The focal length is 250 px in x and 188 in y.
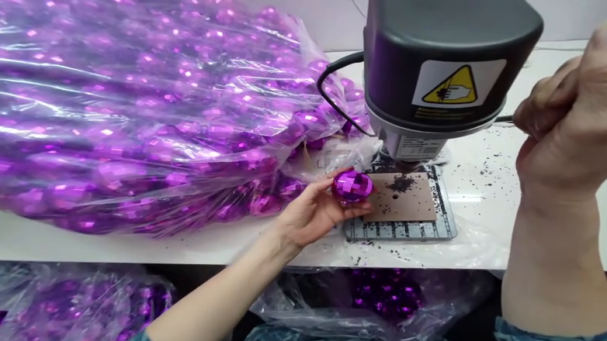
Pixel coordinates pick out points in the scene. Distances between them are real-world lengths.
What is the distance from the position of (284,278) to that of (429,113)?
480 millimetres

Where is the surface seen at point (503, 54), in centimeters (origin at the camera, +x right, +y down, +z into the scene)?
(9.1, -7.0, 9.9)

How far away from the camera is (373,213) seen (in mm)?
368

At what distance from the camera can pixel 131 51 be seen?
448mm

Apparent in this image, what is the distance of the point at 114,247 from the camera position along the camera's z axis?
47.8 centimetres

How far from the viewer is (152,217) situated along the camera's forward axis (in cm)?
34.9

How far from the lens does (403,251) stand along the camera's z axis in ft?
1.165

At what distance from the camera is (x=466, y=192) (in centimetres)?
38.9

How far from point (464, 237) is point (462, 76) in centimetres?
35.0

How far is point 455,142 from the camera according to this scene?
453 millimetres

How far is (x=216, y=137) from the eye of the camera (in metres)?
0.339

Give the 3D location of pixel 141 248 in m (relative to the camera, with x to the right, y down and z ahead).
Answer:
(-0.271, 0.178, 0.473)

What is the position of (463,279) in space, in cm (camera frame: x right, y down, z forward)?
(36.4, 33.0, 49.7)

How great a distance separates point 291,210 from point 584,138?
273 millimetres

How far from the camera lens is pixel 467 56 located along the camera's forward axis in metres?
0.100

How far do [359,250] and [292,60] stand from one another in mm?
442

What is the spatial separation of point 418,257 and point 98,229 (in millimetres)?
433
